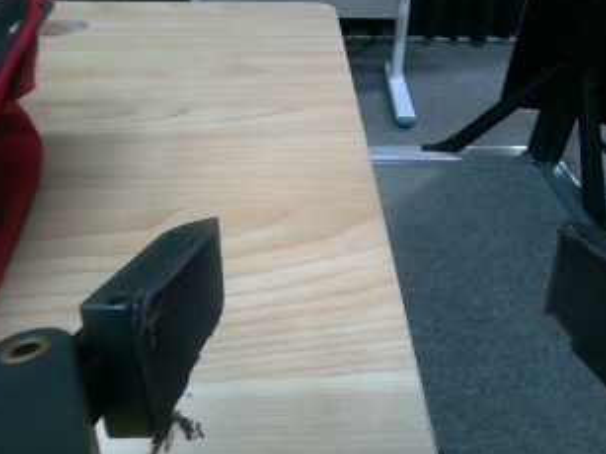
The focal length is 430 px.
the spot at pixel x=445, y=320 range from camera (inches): 35
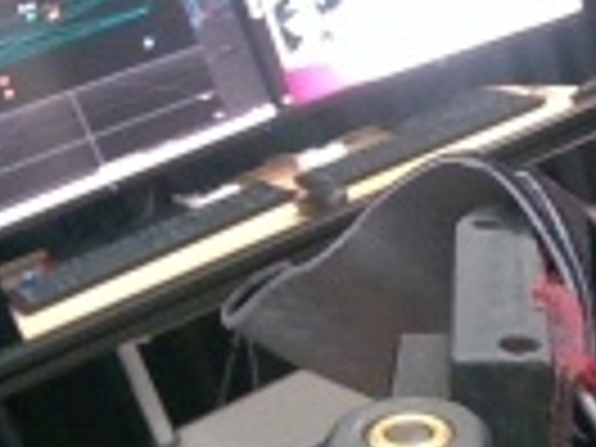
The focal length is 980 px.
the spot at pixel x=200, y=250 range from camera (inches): 56
